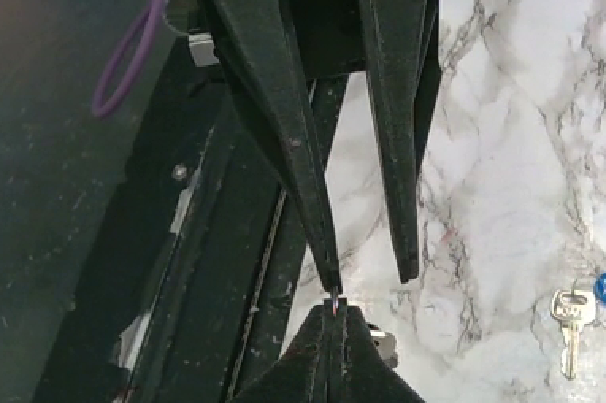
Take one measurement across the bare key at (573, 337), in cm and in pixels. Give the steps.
Real size ≈ 5.1 cm
Opposite edges: (573, 291), (573, 378)
Apparent size = 378 - 291 = 87 px
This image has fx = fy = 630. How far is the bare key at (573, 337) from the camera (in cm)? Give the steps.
Depth = focal length * real size / apparent size = 630 * 5.1 / 87 = 36.9 cm
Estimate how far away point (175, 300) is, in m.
0.409
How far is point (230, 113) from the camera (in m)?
0.474
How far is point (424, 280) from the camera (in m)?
0.386
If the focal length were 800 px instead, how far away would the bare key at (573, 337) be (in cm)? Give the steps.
Depth = focal length * real size / apparent size = 800 * 5.1 / 87 = 46.9 cm
